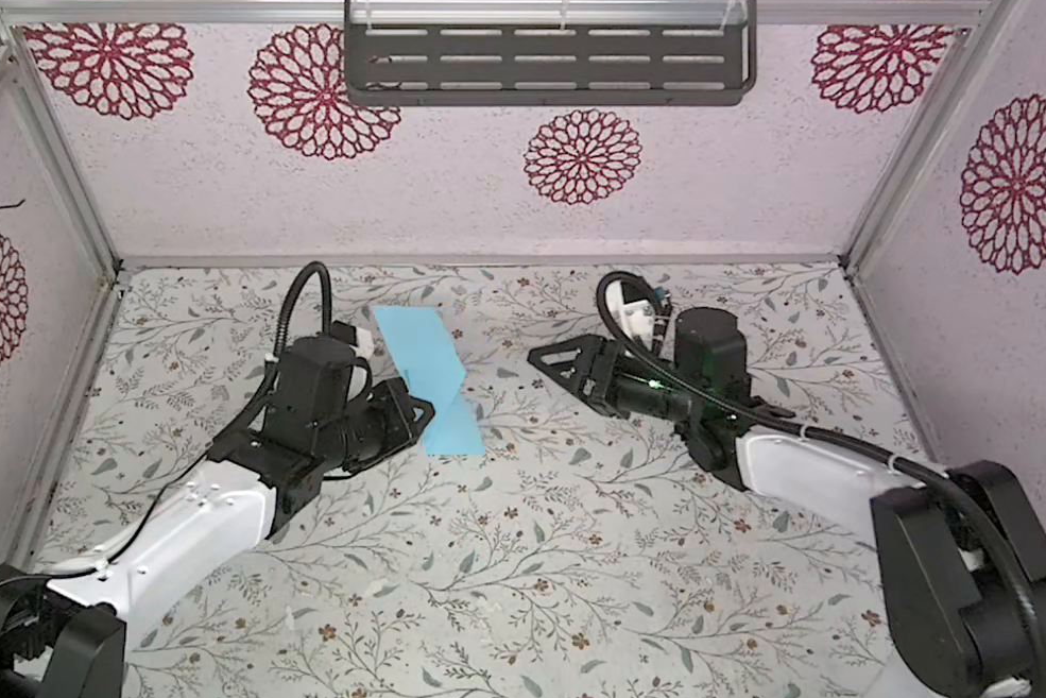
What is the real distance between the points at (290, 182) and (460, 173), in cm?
25.2
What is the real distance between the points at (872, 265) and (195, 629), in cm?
111.8
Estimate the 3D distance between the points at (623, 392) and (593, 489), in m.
0.227
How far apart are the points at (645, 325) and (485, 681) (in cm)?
41.6
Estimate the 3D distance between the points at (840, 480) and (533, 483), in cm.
46.1
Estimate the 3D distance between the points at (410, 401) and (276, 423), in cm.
19.1
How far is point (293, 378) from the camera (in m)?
0.668
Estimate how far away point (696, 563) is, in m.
0.928
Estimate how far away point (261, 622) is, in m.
0.883
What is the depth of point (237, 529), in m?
0.584
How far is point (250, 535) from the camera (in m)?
0.603
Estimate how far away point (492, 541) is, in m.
0.944
